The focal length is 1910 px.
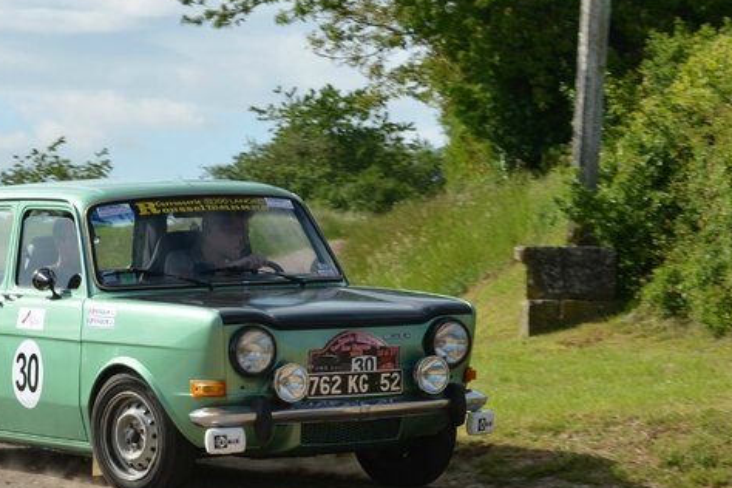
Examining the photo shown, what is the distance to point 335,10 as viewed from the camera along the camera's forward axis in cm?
3903

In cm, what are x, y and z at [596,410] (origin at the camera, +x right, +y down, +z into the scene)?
(163, 118, 1361)

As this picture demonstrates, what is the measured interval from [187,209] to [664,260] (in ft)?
33.6

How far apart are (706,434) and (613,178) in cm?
967

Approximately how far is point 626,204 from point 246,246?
10132 mm

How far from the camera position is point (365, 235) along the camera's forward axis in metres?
34.5

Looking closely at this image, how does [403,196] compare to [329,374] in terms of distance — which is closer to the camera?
[329,374]

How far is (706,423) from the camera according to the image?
12690 millimetres

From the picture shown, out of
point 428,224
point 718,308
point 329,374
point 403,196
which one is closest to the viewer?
point 329,374

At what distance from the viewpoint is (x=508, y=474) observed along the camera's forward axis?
12.2 metres

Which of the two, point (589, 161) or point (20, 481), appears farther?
point (589, 161)

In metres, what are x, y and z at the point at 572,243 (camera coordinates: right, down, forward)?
(2.41, -0.01, 22.43)

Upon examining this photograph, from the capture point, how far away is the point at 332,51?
1961 inches

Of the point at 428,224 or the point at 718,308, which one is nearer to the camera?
the point at 718,308

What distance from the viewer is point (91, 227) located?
11.9 metres

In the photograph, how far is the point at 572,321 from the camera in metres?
21.6

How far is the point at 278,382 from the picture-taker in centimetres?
1067

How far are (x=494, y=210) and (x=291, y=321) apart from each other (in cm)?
1857

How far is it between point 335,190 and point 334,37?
4.28m

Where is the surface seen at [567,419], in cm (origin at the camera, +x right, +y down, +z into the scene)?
(140, 122, 1337)

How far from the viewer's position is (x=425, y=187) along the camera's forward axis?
5205 centimetres

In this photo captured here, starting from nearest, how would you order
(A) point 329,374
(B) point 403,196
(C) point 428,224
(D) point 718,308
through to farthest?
1. (A) point 329,374
2. (D) point 718,308
3. (C) point 428,224
4. (B) point 403,196

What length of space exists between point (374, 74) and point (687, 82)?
26951 millimetres
